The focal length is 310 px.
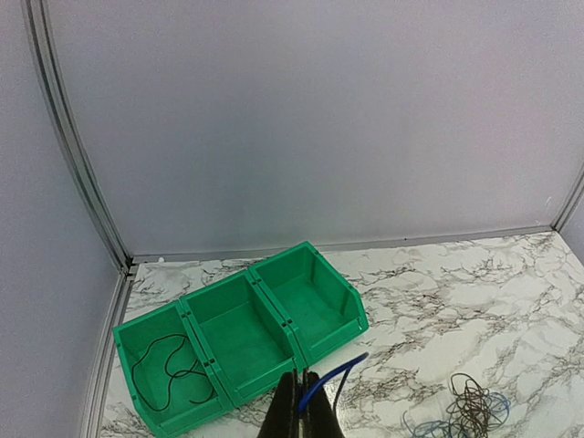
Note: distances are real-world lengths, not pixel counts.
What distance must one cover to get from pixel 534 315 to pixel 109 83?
89.5 centimetres

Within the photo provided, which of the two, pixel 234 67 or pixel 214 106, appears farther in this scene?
pixel 214 106

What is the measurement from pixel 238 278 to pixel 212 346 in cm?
12.3

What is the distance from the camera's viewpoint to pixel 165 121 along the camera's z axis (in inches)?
17.75

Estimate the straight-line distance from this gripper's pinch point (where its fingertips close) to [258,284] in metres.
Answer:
0.39

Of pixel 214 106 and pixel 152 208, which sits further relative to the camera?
pixel 152 208

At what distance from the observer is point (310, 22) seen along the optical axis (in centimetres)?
37.3

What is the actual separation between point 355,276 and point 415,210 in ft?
0.64

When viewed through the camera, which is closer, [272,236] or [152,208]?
[152,208]

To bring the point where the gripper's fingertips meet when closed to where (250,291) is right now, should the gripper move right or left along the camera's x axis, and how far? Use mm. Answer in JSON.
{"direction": "left", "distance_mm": 77}

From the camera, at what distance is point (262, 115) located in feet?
1.52

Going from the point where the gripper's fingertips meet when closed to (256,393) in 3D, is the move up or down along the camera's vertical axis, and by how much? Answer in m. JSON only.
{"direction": "down", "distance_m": 0.181}

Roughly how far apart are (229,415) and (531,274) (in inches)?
27.18

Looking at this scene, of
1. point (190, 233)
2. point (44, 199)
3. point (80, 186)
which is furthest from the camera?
point (190, 233)

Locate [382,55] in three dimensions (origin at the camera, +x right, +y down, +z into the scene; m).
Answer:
(0.130, -0.260, 0.411)

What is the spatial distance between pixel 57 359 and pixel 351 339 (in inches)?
18.97

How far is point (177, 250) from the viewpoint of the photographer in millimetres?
638

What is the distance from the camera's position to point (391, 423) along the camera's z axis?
370mm

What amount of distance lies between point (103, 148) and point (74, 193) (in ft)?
0.34

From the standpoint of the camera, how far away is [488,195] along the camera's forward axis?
0.62 metres

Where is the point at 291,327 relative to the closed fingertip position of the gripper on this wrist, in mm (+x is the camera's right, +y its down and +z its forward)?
(-10, 89, 322)

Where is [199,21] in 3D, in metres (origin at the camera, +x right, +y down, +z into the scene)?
(-0.139, -0.288, 0.355)

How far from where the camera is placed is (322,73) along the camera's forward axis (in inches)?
16.78

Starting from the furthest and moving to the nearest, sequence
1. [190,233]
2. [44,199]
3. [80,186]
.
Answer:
[190,233] > [80,186] > [44,199]

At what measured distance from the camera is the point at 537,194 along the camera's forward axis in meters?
0.63

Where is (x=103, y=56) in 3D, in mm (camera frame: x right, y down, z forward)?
(-299, -261, 360)

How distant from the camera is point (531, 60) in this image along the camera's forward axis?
405 millimetres
